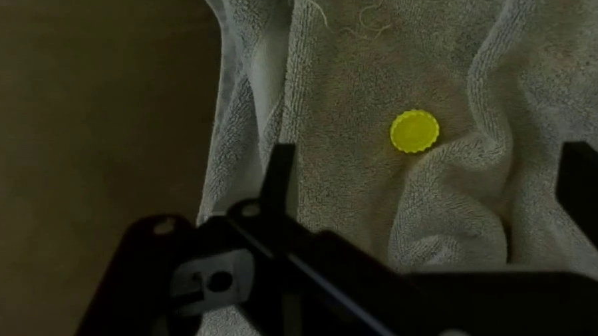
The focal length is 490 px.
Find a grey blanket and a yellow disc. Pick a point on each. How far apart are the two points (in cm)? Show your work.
Grey blanket: at (499, 7), depth ≈ 28.6 cm
Yellow disc: at (414, 130), depth ≈ 31.3 cm
Difference in the image plane ≈ 8.7 cm
Depth difference = 31.3 − 28.6 = 2.7 cm
Straight-line distance = √(difference in the image plane² + depth difference²) = √(8.7² + 2.7²) = 9.1 cm
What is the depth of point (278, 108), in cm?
29.5
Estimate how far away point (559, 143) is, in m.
0.298
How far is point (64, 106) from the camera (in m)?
0.353
